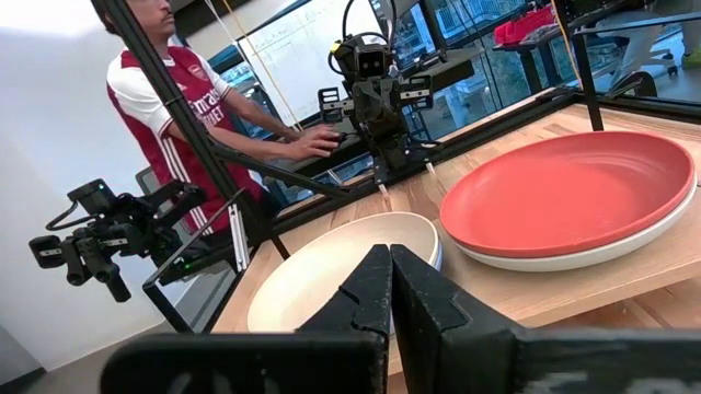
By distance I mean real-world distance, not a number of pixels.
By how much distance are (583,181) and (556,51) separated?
11.285ft

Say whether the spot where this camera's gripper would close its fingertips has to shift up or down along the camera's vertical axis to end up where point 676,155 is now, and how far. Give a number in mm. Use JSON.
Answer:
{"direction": "up", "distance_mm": 52}

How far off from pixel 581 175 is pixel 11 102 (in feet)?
10.64

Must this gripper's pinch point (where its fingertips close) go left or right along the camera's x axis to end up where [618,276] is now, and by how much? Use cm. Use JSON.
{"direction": "right", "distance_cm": 16.9}

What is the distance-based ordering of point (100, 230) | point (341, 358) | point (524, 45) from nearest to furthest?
1. point (341, 358)
2. point (100, 230)
3. point (524, 45)

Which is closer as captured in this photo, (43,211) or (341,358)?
(341,358)

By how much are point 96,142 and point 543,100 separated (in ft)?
9.40

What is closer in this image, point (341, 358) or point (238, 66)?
point (341, 358)

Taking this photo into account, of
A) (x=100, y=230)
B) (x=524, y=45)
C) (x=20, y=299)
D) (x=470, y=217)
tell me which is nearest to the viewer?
(x=470, y=217)

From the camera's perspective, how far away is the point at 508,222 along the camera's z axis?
0.33 m

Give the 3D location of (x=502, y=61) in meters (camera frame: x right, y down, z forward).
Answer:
(1.312, -1.243, 3.219)

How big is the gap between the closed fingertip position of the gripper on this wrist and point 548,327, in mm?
214

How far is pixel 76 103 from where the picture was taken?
2439mm

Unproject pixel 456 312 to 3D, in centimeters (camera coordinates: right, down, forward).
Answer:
(1.8, 2.1, 6.4)

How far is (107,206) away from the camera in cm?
73.5

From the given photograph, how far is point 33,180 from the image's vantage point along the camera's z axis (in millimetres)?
2437

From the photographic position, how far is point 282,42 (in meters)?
3.10

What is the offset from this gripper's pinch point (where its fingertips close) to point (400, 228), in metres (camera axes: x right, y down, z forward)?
(0.036, 0.014, 0.285)

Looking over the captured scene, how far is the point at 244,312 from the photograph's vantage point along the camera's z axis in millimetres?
548

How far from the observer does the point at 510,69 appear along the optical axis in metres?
3.23

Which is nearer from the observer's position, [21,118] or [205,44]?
[21,118]

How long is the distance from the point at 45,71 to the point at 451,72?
275.8 centimetres

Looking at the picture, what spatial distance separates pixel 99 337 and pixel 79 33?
226.0 cm

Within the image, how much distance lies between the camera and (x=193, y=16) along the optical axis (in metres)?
3.21

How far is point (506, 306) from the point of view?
0.27 meters

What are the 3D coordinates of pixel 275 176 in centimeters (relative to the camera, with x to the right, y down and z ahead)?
(-17.8, -4.7, 77.0)

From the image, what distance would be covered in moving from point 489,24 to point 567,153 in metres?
3.52
